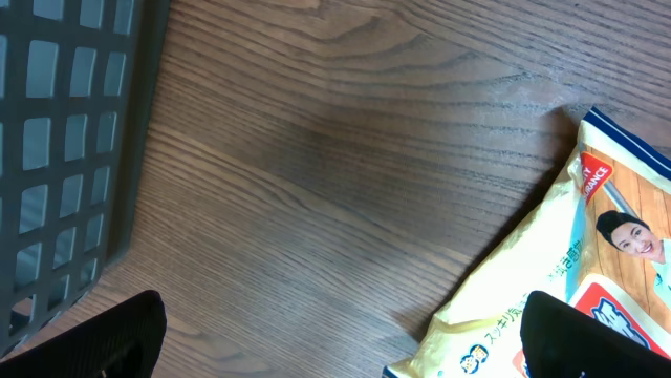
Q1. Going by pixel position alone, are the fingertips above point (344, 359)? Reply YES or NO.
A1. YES

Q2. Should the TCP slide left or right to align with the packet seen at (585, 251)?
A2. right

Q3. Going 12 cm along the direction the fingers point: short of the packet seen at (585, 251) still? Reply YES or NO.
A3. NO

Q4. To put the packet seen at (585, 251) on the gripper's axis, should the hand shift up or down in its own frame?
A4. down

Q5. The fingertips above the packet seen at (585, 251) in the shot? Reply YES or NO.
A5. NO

